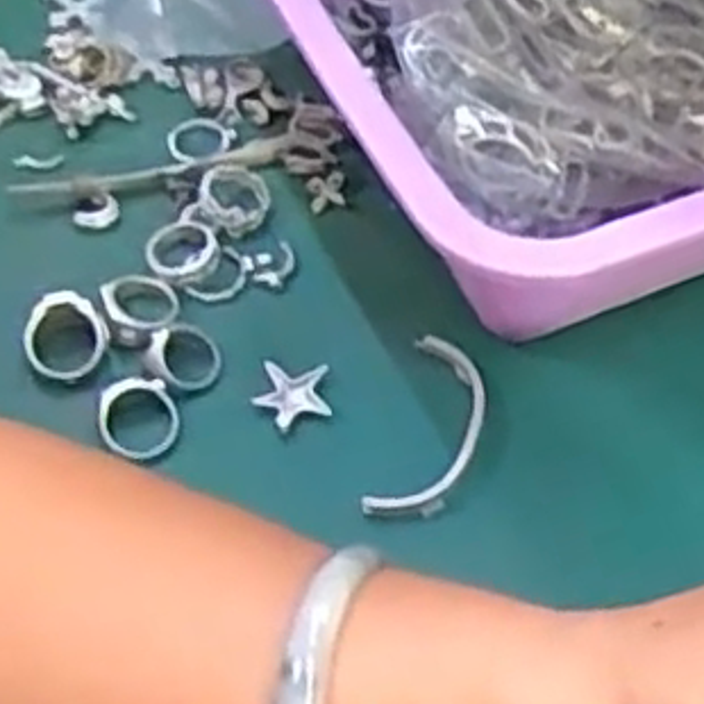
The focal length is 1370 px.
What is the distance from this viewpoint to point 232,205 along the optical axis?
18.26 inches

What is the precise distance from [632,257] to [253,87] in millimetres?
187

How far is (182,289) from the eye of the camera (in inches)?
17.60

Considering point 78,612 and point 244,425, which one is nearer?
point 78,612

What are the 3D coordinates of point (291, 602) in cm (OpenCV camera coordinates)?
(-1.3, 5.4, 30.2)

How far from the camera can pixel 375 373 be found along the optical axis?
432 mm

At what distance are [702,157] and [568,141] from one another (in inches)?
1.55

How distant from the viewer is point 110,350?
0.43m

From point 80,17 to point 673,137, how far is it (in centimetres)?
23.8

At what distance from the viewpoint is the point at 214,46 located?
502 millimetres

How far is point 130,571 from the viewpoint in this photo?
1.006 feet

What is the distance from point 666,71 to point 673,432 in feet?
0.38

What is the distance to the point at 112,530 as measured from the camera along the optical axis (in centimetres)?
31.5

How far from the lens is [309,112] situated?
47.7 cm

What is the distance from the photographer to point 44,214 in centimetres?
46.3

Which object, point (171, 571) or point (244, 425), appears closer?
point (171, 571)

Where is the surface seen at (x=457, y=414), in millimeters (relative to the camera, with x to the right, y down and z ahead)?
(33, 19, 420)

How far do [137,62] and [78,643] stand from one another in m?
0.26

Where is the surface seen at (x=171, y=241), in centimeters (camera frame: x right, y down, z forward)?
(-5.9, -3.6, 45.4)

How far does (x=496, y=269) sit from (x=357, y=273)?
0.10 meters
